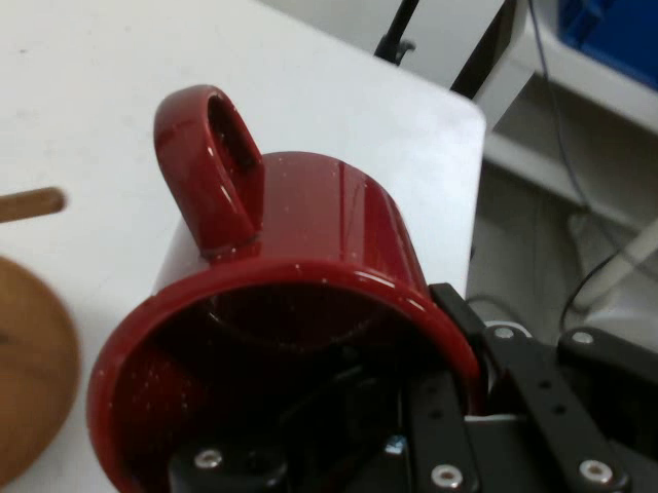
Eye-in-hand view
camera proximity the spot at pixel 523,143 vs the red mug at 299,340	red mug at 299,340
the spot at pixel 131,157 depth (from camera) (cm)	45.0
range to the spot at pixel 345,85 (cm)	58.6
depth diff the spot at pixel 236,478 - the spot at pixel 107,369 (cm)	-2.7
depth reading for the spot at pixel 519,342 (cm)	14.2
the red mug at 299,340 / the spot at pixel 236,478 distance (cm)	10.6
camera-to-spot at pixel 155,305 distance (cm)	12.5
